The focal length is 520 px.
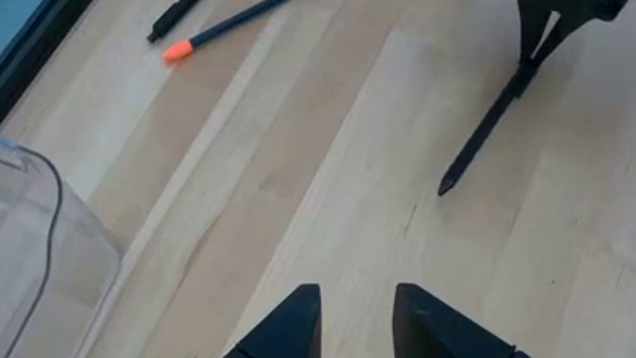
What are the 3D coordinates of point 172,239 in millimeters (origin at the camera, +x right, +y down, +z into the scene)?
(-103, 43, 359)

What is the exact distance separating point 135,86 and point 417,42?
0.225 meters

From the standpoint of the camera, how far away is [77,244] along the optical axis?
35.9cm

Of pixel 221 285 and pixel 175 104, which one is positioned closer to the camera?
pixel 221 285

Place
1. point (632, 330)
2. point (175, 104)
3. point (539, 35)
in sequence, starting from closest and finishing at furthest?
point (632, 330)
point (539, 35)
point (175, 104)

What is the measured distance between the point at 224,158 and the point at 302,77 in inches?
3.52

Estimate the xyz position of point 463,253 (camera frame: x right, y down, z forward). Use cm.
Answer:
(9.9, 5.1, 34.9)

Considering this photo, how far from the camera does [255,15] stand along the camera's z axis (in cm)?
43.3

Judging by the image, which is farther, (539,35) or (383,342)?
(539,35)

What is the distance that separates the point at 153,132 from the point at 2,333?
175mm

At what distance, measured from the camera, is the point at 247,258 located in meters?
0.352

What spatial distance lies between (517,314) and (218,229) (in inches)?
8.24

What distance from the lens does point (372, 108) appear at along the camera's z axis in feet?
1.301

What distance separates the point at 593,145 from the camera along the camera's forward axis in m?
0.378

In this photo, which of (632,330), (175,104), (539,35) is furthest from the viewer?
(175,104)

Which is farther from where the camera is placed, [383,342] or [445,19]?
[445,19]

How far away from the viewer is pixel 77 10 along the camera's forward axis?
0.437m

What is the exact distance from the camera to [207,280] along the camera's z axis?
1.135ft

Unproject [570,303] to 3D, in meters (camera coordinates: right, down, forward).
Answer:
(0.165, 0.082, 0.333)

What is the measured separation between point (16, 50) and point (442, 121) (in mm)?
336

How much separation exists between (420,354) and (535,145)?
1.088ft

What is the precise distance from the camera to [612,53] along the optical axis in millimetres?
410

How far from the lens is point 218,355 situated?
32.5 cm
